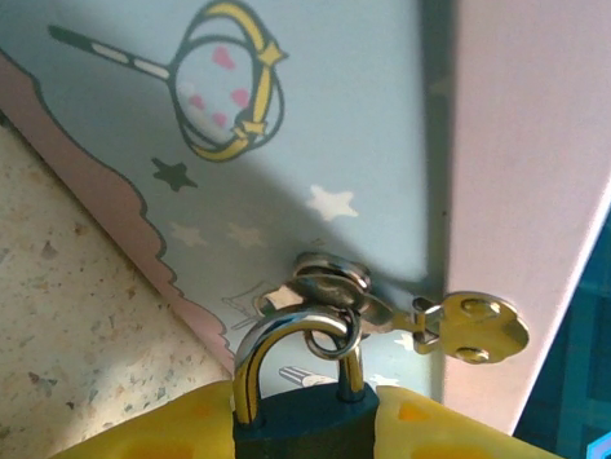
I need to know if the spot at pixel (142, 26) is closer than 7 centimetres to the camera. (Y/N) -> Y
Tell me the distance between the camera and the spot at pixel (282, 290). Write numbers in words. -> eight centimetres
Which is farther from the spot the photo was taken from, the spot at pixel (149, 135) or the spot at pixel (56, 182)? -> the spot at pixel (56, 182)
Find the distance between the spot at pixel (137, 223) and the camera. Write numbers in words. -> eight centimetres
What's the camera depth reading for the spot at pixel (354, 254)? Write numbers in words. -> seven centimetres
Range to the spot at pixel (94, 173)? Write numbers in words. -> eight centimetres
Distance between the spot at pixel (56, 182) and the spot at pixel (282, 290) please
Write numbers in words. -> four centimetres
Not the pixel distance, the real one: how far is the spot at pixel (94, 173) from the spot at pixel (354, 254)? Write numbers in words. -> four centimetres
